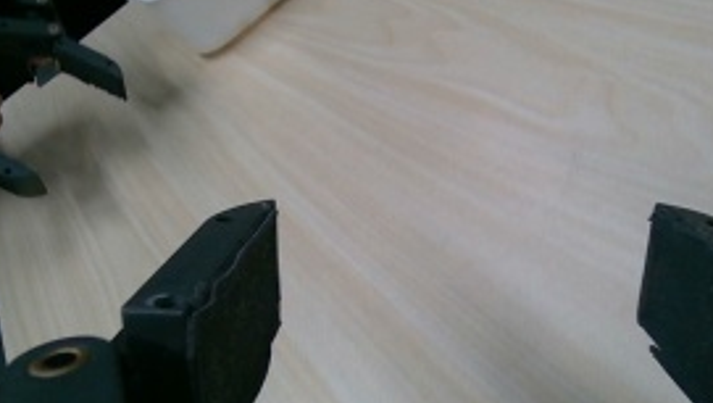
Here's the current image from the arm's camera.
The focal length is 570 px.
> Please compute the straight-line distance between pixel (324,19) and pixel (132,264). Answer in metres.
0.170 meters
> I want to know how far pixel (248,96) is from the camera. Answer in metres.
0.324 meters
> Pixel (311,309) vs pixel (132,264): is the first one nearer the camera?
yes
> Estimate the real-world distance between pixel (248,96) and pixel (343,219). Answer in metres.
0.128 meters
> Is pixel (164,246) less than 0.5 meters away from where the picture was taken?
yes
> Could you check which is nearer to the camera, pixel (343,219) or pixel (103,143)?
pixel (343,219)
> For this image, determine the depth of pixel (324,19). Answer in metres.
0.333 meters
